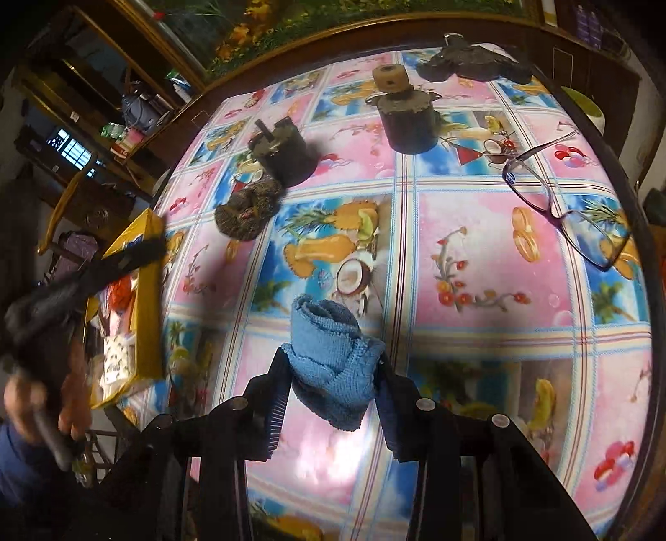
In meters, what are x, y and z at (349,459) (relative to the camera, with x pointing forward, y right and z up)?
(0.149, 0.013, -0.137)

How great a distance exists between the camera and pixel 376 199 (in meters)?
0.241

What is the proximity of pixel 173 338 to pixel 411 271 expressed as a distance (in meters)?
0.287

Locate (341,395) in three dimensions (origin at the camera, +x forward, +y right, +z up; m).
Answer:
(0.094, 0.004, -0.050)

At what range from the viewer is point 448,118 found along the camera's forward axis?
257 mm

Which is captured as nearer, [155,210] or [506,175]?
[506,175]

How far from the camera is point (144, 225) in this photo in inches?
15.64

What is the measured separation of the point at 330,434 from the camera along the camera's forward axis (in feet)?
0.536

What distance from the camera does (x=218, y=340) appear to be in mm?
240

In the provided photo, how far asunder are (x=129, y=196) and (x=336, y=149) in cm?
440.5

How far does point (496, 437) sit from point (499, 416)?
0.012m

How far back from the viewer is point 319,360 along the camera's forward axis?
0.099 metres

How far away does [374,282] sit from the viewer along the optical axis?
8.08 inches

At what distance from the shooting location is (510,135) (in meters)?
0.213

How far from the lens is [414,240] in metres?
0.207

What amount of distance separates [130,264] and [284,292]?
139 millimetres

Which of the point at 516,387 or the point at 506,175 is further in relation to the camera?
the point at 506,175

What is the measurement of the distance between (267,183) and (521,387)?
1.010 feet

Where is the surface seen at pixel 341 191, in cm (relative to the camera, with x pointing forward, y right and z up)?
(26.1, 0.9, 8.2)

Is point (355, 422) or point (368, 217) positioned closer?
point (355, 422)

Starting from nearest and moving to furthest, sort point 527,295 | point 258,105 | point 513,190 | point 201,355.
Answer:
1. point 527,295
2. point 513,190
3. point 201,355
4. point 258,105

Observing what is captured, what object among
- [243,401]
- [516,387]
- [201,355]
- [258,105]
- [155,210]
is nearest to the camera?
[243,401]

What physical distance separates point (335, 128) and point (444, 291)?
0.268m
